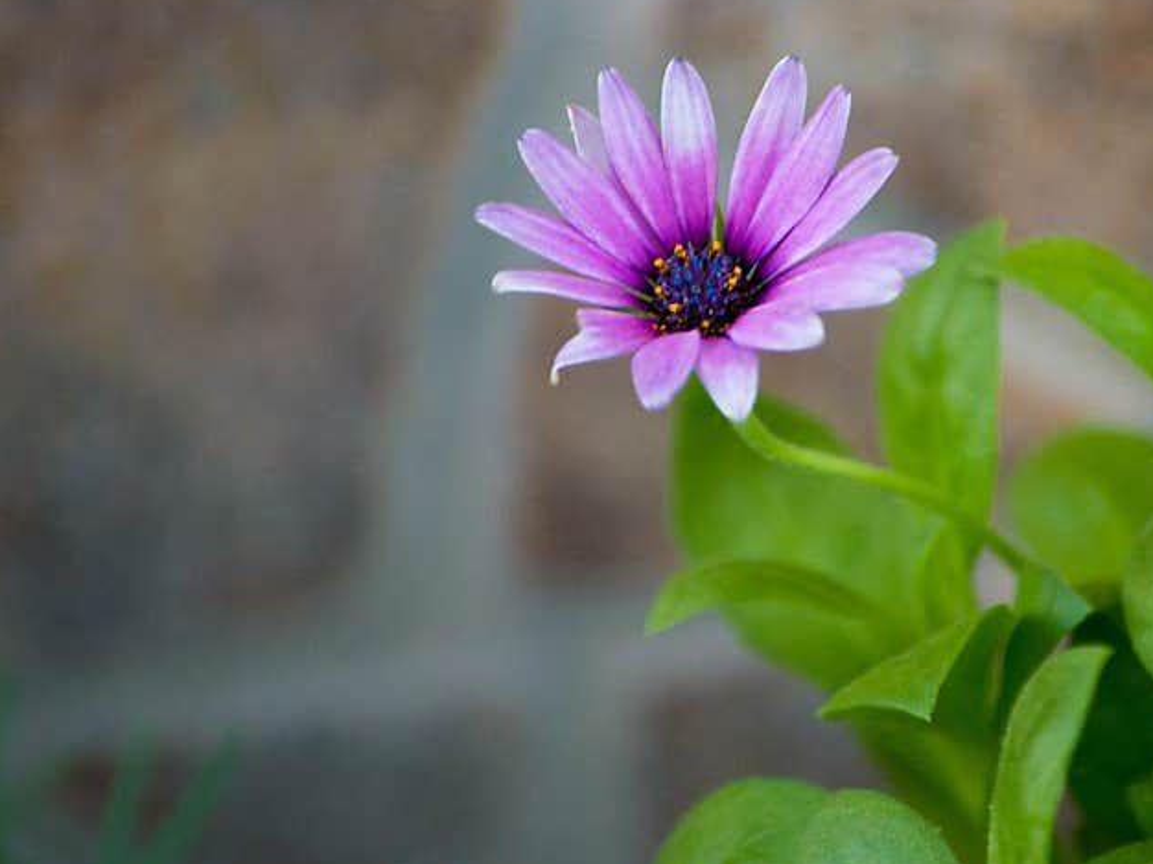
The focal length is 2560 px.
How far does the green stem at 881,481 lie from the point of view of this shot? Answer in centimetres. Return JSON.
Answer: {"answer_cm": 32.8}
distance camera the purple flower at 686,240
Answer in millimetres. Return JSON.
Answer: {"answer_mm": 338}
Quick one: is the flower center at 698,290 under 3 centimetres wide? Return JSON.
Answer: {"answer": true}
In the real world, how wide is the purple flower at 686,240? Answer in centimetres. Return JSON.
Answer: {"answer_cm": 5.5}
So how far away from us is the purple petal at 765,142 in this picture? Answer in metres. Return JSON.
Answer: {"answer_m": 0.325}
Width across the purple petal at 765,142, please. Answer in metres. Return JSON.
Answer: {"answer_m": 0.006}
